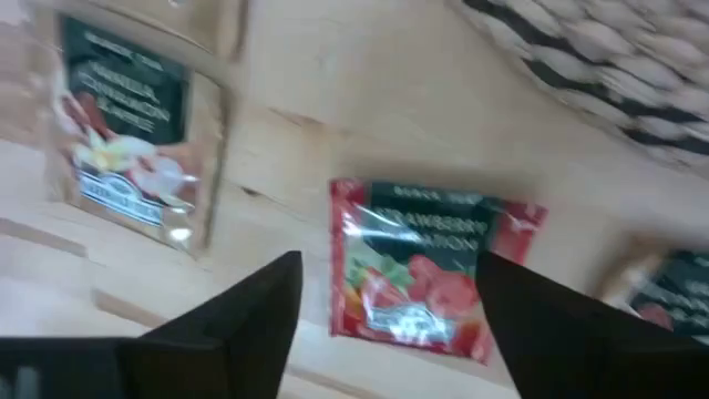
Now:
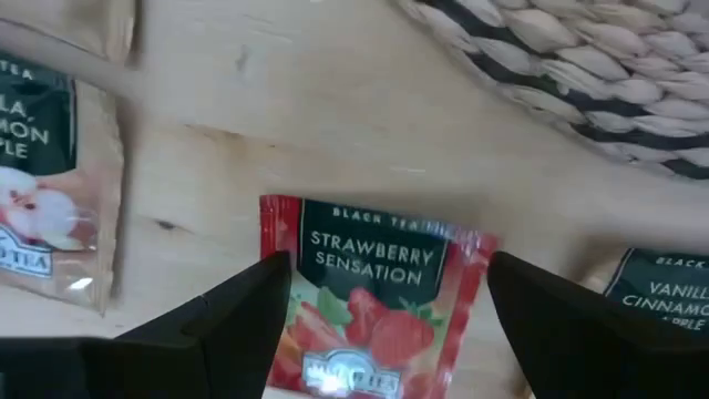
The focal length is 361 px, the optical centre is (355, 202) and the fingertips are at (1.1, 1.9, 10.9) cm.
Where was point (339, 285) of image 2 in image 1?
[400, 252]
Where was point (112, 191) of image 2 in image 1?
[211, 161]
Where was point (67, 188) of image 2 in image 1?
[177, 157]
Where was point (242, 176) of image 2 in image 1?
[317, 156]
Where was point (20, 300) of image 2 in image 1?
[136, 242]
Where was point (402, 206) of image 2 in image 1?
[457, 183]
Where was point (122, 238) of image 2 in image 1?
[215, 200]
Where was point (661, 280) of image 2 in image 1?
[700, 281]
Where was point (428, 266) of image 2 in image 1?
[481, 234]
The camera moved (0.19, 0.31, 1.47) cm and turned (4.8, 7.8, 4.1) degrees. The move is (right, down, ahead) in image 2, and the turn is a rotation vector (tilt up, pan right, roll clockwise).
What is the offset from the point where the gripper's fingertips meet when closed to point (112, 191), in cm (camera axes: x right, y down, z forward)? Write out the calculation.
Match in image 1: (211, 161)
Lens distortion: small
With the camera's turn undone = (211, 161) rotated by (-4.8, -7.8, -4.1) degrees = (150, 203)
Disparity in x = 150 - 112 = 38 px
Pixels from centre = 150 - 355 = -205 px
Depth = (focal length * move right - pixels from centre * move ahead) / disparity = (361 * 0.19 - (-205) * 1.47) / 38 = (68.59 - (-301.35)) / 38 = 369.94 / 38 = 9.7 cm
Right of the camera = (x - centre x) * depth / focal length = (112 - 355) * 9.7 / 361 = -6.5 cm
Down from the camera = (y - centre y) * depth / focal length = (191 - 202) * 9.7 / 361 = -0.3 cm
From the fingertips = (right, down, depth) - fingertips = (-6.5, -0.3, 9.7) - (1.1, 1.9, 10.9) = (-7.6, -2.2, -1.2) cm
Between the fingers? no
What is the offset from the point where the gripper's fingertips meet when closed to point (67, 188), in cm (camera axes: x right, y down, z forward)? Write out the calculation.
Match in image 1: (177, 157)
Lens distortion: small
With the camera's turn undone = (177, 157) rotated by (-4.8, -7.8, -4.1) degrees = (110, 201)
Disparity in x = 110 - 67 = 43 px
Pixels from centre = 110 - 355 = -245 px
Depth = (focal length * move right - pixels from centre * move ahead) / disparity = (361 * 0.19 - (-245) * 1.47) / 43 = (68.59 - (-360.15)) / 43 = 428.74 / 43 = 10.0 cm
Right of the camera = (x - centre x) * depth / focal length = (67 - 355) * 10.0 / 361 = -8.0 cm
Down from the camera = (y - centre y) * depth / focal length = (188 - 202) * 10.0 / 361 = -0.4 cm
From the fingertips = (right, down, depth) - fingertips = (-8.0, -0.4, 10.0) - (1.1, 1.9, 10.9) = (-9.1, -2.3, -0.9) cm
Between the fingers? no
